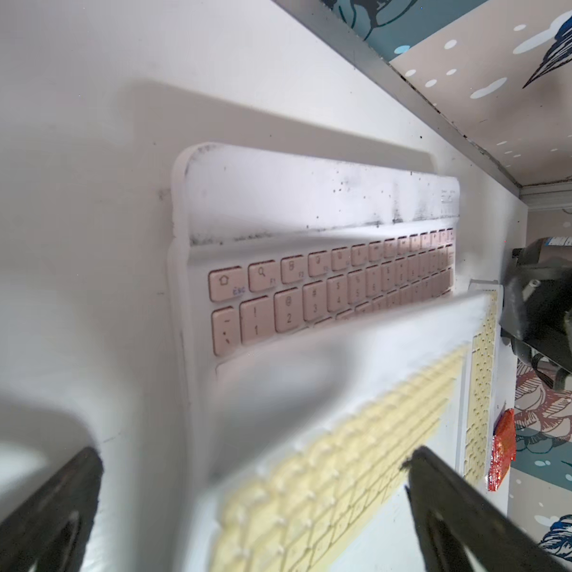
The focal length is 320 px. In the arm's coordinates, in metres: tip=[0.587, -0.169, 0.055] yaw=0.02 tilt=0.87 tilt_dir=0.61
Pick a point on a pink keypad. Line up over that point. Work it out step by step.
Pink keypad: at (256, 311)
Going straight down, the gripper lands at: (194, 425)
Offset right in the picture ≈ 0.016 m
Offset up in the picture ≈ 0.040 m
Picture right, in the arm's axes = (cos(yaw), sin(yaw)) = (cos(0.02), sin(0.02)) = (1.000, 0.020)
Picture up, in the arm's axes = (-sin(yaw), cos(yaw)) = (-0.020, 1.000)
Move = offset right × picture right + offset up × picture up = 0.016 × (1.000, 0.020) + 0.040 × (-0.020, 1.000) = (0.015, 0.040) m
New position = tip + move = (0.587, -0.169) + (0.015, 0.040) = (0.602, -0.129) m
Distance to move = √(0.015² + 0.040²) = 0.043 m
Lined up before moving (within 0.02 m)? 0.043 ≥ 0.02, so no
